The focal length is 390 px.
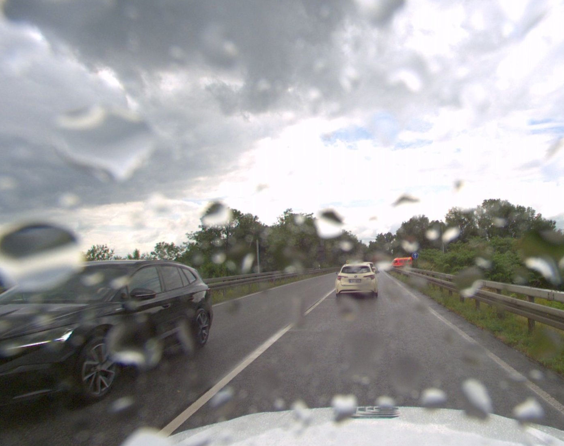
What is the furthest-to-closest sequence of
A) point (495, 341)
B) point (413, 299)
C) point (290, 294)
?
point (290, 294) → point (413, 299) → point (495, 341)

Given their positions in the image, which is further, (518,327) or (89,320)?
(518,327)

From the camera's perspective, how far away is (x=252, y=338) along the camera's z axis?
7984mm

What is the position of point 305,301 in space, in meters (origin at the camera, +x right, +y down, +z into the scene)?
(0.98, 3.02, 15.41)

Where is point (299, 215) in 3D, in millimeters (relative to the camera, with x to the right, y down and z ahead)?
(3103, -1078, 63110)

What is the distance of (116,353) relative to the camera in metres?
5.47

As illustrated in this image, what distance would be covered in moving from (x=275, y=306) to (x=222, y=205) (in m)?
58.6

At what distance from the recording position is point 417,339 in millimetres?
7053

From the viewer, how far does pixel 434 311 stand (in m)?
10.8

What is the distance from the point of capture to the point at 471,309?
10183 millimetres

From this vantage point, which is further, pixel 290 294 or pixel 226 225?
pixel 226 225

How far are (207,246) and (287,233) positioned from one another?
2768cm

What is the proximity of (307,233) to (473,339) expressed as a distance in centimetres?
5274

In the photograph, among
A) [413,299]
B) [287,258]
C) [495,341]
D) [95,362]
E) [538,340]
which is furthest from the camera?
[287,258]

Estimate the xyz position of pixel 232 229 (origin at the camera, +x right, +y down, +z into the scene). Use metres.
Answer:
(-7.60, 1.09, 67.51)

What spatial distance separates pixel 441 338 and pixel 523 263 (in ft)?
84.6

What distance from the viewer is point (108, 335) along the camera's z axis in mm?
5406

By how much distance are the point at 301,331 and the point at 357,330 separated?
1224 mm

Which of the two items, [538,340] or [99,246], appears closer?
[538,340]

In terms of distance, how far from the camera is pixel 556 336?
22.2 ft

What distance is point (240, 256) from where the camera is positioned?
74673 mm

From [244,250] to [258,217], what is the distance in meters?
16.9

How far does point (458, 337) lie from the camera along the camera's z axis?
6889 mm
